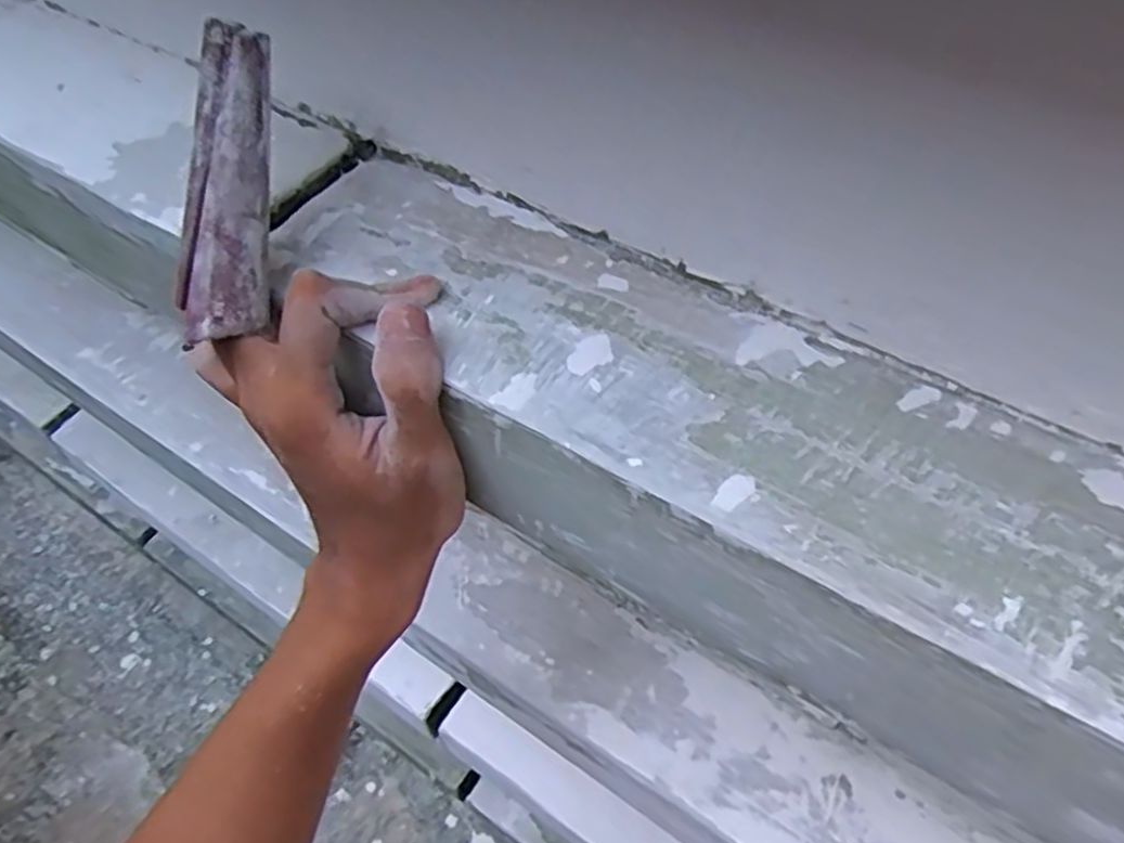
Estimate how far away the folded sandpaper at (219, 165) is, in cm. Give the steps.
Endpoints: (219, 19), (219, 341)
True size ≈ 11.1 cm
Size in the image = 341 − 19 = 322 px
Focal length ≈ 810 px
Distance = focal length × true size / size in the image = 810 × 11.1 / 322 = 27.9 cm
